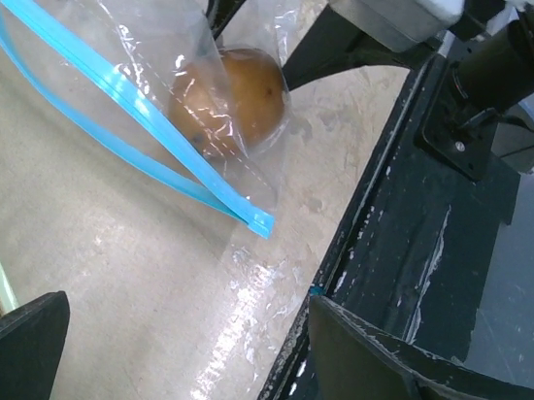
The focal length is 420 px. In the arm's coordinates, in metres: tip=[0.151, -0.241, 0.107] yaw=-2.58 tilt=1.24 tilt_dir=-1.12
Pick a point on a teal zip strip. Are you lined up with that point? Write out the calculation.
Teal zip strip: at (215, 193)
Where the gripper would land if lowered straight down: (139, 341)
Gap right in the picture ~ 0.032 m
Gap up in the picture ~ 0.079 m
Picture right, in the arm's axes = (cos(yaw), sin(yaw)) = (cos(-2.58), sin(-2.58)) = (-0.846, -0.533)
Picture up, in the arm's axes = (-sin(yaw), cos(yaw)) = (0.533, -0.846)
Move = gap right * picture right + gap up * picture up = 0.032 * (-0.846, -0.533) + 0.079 * (0.533, -0.846) = (0.015, -0.084) m
Target = tip + move = (0.151, -0.241) + (0.015, -0.084) = (0.166, -0.325) m
Distance to move = sqrt(0.015**2 + (-0.084)**2) = 0.085 m
Lined up (within 0.02 m)? 0.085 >= 0.02, so no
